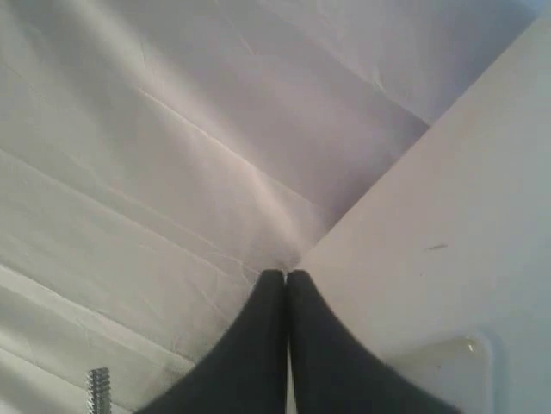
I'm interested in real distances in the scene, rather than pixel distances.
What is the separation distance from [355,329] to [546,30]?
0.501 meters

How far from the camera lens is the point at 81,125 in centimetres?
76.6

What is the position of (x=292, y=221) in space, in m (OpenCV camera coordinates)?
(0.036, 0.069, 0.870)

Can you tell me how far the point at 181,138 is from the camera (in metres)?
0.789

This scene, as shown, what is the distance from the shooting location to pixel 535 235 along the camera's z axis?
37.7 cm

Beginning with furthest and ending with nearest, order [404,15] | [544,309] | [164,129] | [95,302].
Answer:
[95,302] > [164,129] > [404,15] > [544,309]

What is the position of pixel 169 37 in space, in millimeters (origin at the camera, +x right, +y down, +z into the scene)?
(-173, -246, 701)

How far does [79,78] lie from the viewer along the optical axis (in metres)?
0.728

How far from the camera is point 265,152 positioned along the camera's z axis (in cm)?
80.3

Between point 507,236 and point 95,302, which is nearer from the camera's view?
point 507,236

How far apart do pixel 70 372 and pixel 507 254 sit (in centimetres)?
97.6

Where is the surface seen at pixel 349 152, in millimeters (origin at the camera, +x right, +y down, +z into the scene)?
(140, -65, 789)

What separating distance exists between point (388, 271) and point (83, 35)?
0.594 meters

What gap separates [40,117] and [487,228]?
2.367 ft

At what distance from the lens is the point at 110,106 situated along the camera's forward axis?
0.754 m

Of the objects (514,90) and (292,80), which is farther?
(292,80)

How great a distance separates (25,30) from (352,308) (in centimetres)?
66.1

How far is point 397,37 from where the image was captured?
0.682m

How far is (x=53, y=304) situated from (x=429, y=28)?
901mm

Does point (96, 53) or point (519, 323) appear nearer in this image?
point (519, 323)

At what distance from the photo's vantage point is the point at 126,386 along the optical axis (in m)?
1.007

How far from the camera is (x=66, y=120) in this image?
29.87 inches

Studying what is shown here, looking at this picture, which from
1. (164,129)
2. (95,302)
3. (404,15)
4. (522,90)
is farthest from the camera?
(95,302)
